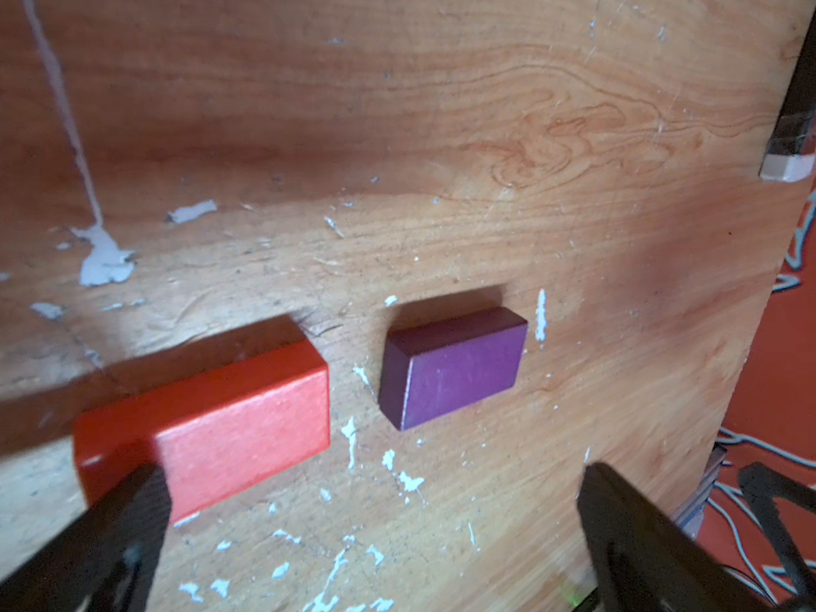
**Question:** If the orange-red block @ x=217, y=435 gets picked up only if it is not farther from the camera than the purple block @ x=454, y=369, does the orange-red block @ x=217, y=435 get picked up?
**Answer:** yes

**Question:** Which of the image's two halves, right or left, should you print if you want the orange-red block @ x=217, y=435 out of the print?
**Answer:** right

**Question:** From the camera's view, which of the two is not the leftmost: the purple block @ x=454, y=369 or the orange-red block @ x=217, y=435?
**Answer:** the purple block

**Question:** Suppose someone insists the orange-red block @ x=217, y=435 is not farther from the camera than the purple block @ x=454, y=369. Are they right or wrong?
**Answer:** right

